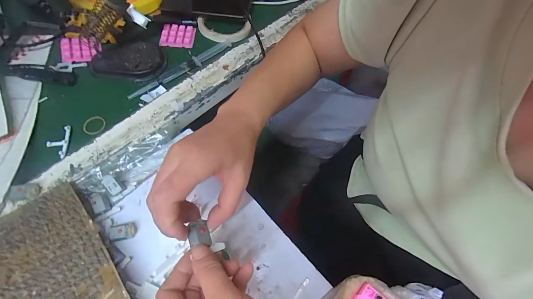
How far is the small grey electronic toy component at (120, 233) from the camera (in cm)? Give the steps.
Edge pixels: (108, 234), (137, 228)
Real span ≈ 3.8 cm
Span in the image = √((137 - 108)² + (234 - 228)²) = 30 px
Focal length ≈ 260 px
Distance = focal length · real span / span in the image = 260 · 3.8 / 30 = 32.9 cm
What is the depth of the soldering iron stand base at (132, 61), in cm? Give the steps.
Edge pixels: (90, 69), (165, 56)
Real span ≈ 12.6 cm
Span in the image = √((165 - 90)² + (69 - 56)²) = 76 px
Distance = focal length · real span / span in the image = 260 · 12.6 / 76 = 43.1 cm
